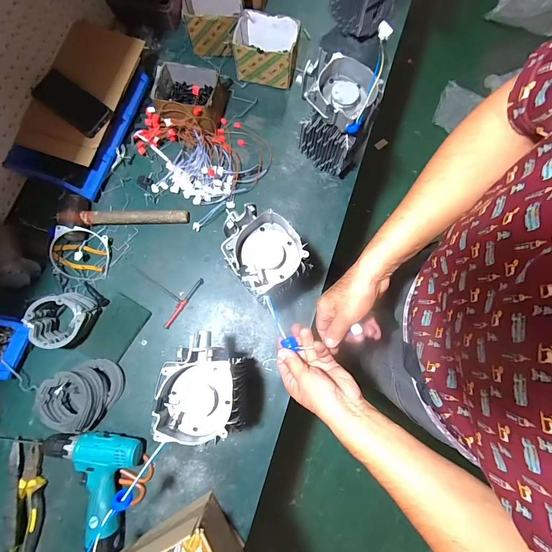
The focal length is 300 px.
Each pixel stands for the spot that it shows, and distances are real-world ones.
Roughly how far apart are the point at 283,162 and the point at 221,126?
0.577ft

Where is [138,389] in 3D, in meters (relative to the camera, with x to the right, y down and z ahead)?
(-0.287, 0.236, 0.630)

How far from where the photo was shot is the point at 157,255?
693 millimetres

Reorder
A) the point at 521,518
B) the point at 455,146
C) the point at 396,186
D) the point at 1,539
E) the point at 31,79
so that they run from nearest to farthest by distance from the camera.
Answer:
the point at 521,518
the point at 455,146
the point at 1,539
the point at 31,79
the point at 396,186

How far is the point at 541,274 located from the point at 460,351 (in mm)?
114

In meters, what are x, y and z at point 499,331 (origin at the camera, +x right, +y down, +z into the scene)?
(0.170, 0.042, 0.229)

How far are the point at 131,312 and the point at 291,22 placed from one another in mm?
767

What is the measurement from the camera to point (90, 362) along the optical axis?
0.62m

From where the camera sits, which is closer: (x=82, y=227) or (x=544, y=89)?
(x=544, y=89)

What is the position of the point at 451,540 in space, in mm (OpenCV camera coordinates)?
(170, 256, 292)

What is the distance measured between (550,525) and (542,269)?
0.557 feet

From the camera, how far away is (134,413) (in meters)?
0.62

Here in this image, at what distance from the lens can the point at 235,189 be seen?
0.71 meters

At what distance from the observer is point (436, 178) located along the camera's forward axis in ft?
1.12

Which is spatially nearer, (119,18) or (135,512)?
(135,512)

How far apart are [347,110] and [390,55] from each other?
0.43 metres

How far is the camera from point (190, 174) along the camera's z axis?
0.70 metres

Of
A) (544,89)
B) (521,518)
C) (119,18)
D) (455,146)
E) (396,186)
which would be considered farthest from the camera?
(396,186)

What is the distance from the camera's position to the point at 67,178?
0.69 m

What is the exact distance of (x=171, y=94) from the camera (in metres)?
0.72

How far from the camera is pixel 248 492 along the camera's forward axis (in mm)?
593

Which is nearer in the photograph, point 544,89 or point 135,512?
point 544,89

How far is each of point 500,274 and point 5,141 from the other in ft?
2.90
